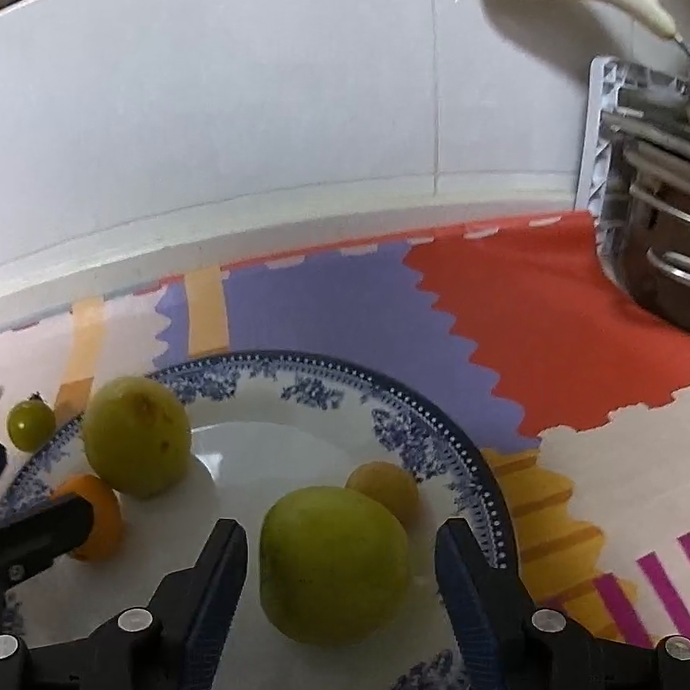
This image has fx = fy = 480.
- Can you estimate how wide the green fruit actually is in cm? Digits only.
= 4.0
